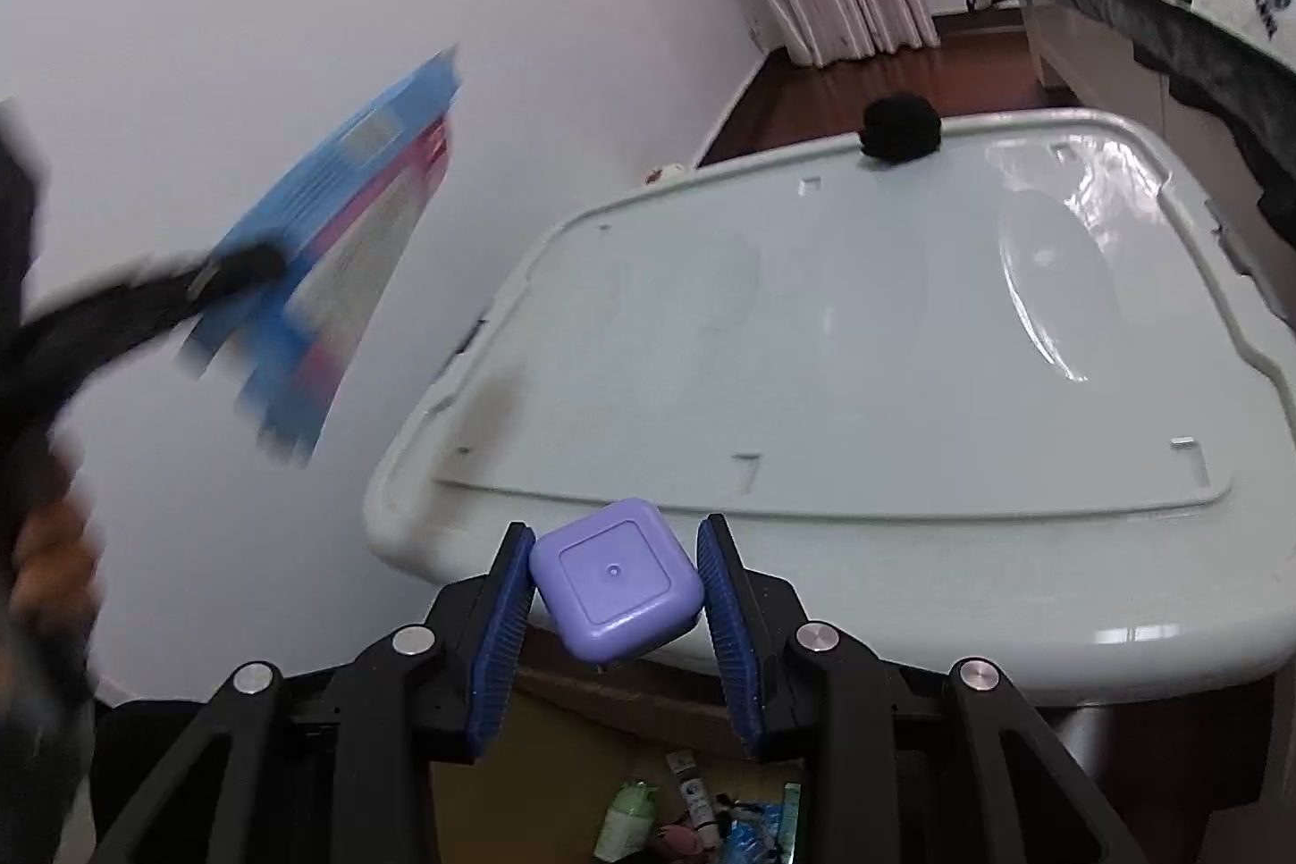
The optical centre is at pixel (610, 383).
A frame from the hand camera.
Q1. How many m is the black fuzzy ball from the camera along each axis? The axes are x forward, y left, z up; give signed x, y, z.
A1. (0.352, -0.221, 0.219)

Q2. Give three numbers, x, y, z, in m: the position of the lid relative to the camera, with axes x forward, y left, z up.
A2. (0.282, -0.147, 0.037)

